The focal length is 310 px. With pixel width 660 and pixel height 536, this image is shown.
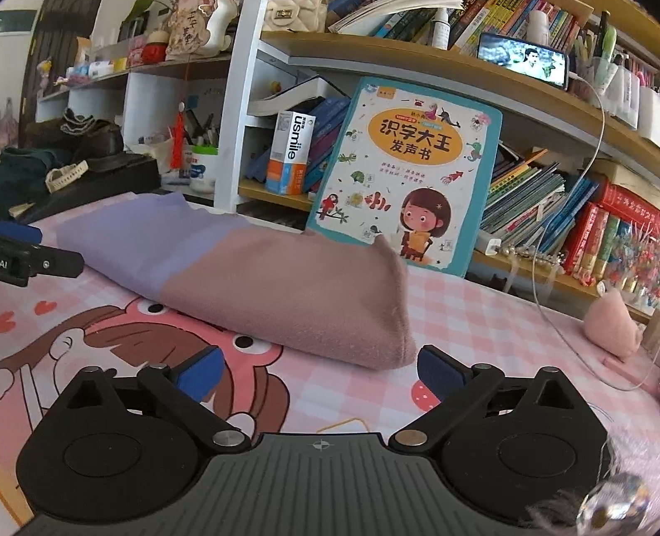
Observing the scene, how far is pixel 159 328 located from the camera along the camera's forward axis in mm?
210

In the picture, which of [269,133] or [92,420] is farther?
[269,133]

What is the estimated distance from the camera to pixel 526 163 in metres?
0.41

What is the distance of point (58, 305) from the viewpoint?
194mm

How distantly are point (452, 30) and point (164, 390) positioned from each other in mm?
598

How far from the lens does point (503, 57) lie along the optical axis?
13.47 inches

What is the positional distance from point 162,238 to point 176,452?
298mm

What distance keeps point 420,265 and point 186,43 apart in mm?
587

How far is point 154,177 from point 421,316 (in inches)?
24.09

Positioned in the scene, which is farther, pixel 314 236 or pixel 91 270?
pixel 314 236

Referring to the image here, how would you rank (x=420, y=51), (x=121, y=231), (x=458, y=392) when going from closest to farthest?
1. (x=458, y=392)
2. (x=121, y=231)
3. (x=420, y=51)

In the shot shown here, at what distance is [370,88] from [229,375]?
46.7 cm

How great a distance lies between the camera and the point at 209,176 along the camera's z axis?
0.59 m

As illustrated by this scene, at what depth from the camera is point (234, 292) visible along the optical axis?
233mm

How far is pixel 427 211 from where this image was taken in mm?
419

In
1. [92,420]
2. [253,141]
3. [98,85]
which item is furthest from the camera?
[98,85]

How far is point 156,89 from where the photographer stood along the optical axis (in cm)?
66.4

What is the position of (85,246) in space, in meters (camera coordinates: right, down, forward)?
(-0.253, -0.024, 0.249)

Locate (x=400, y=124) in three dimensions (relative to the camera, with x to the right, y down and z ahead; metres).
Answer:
(0.109, -0.220, 0.432)

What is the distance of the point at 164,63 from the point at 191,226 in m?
0.53

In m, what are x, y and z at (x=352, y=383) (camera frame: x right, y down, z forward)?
(0.016, 0.080, 0.203)

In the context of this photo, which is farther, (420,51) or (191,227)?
(420,51)

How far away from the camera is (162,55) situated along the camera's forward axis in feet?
1.72
